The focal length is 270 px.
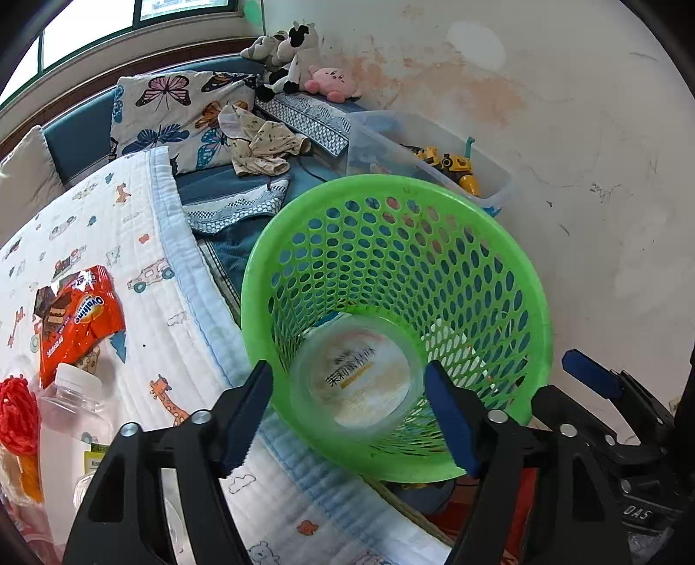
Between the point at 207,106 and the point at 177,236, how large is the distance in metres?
0.867

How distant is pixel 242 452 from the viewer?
0.072m

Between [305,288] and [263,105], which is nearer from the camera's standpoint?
[305,288]

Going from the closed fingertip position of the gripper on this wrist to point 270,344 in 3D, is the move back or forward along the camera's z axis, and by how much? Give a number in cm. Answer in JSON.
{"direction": "forward", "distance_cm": 3.1}

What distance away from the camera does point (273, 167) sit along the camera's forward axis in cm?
75.1

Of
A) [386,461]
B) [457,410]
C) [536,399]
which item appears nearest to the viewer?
[457,410]

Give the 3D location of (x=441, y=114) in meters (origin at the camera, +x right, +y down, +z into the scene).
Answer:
(0.301, -0.574, 0.664)

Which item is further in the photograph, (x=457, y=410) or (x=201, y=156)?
(x=201, y=156)

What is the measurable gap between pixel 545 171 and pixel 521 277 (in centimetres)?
57.3

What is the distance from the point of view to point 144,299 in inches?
6.96

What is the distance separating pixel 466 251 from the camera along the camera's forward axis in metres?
0.282

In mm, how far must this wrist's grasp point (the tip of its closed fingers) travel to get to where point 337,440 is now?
48

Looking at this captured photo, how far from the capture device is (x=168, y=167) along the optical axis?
277 millimetres

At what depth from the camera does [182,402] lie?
0.479 feet

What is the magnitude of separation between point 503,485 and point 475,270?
10.79 inches

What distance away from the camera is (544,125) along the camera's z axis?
454mm

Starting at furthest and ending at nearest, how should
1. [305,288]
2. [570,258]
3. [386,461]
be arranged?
[570,258] > [305,288] > [386,461]

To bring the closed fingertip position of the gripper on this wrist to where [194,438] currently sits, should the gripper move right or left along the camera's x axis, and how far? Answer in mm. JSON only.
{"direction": "left", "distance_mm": 44}

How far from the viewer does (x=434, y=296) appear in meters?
0.354

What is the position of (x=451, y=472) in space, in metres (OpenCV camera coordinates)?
(0.065, 0.110, 0.130)

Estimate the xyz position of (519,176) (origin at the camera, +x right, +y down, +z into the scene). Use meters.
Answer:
(0.497, -0.343, 0.595)

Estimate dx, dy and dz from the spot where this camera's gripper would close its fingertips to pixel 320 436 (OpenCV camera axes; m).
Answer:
(-0.015, 0.045, 0.006)

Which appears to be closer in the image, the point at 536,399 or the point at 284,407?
the point at 536,399

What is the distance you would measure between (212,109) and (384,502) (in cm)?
112.5

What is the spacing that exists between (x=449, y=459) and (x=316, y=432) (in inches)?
3.43

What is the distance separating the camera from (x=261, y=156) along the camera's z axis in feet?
2.545

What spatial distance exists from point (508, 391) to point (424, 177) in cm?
49.2
